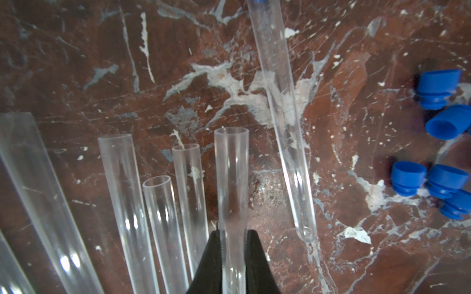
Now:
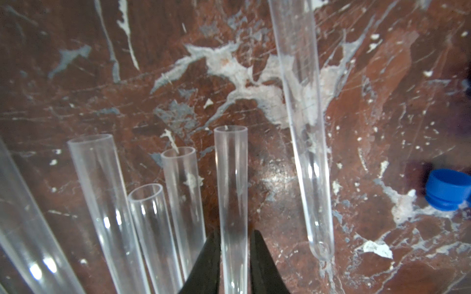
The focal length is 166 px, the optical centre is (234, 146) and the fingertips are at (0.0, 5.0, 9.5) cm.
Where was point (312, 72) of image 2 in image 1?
[288, 84]
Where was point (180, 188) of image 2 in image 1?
[185, 179]
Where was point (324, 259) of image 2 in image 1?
[310, 245]
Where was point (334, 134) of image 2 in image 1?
[311, 132]
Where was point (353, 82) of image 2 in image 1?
[323, 91]
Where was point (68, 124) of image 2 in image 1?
[95, 125]
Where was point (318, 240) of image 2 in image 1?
[303, 226]
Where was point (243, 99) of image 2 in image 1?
[236, 105]
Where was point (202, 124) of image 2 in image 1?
[204, 125]
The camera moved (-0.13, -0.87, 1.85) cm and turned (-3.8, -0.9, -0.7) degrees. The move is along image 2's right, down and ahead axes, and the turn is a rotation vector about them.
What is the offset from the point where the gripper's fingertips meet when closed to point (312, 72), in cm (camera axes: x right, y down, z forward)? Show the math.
Same point in image 1: (288, 84)
Lens distortion: small
With the camera's turn undone = (288, 84) rotated by (3.8, 0.9, 0.7) degrees = (293, 71)
Shift in x = 293 − 312 = -19 px
Pixels from centre = 293 − 234 = 59 px
Depth = (focal length × move right − pixels from centre × move ahead) ÷ shift = (166 × (-0.13) − 59 × 1.85) ÷ (-19) = (-21.58 − 109.15) ÷ (-19) = -130.73 ÷ (-19) = 6.9 cm
Right of the camera ≈ 3.2 cm
Down from the camera ≈ -2.9 cm
Offset = (right, down, depth) − fingertips = (3.2, -2.9, 6.9) − (0.0, 5.0, 9.5) = (3.2, -7.9, -2.6) cm
If I closed now, would that point be between the fingertips? no
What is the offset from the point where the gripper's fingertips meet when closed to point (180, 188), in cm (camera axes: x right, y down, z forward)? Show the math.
Same point in image 1: (185, 179)
Lens distortion: small
With the camera's turn undone = (185, 179) rotated by (3.8, 0.9, 0.7) degrees = (188, 167)
Shift in y = 167 − 188 = -21 px
Pixels from centre = 167 − 146 = 21 px
Depth = (focal length × move down − pixels from centre × move ahead) ÷ shift = (166 × (-0.87) − 21 × 1.85) ÷ (-21) = (-144.42 − 38.85) ÷ (-21) = -183.27 ÷ (-21) = 8.7 cm
Right of the camera = (x − centre x) × depth ÷ focal length = (180 − 234) × 8.7 ÷ 166 = -2.8 cm
Down from the camera = (y − centre y) × depth ÷ focal length = (188 − 146) × 8.7 ÷ 166 = 2.2 cm
Offset = (right, down, depth) − fingertips = (-2.8, 2.2, 8.7) − (0.0, 5.0, 9.5) = (-2.8, -2.8, -0.8) cm
If I closed now, would that point be between the fingertips? no
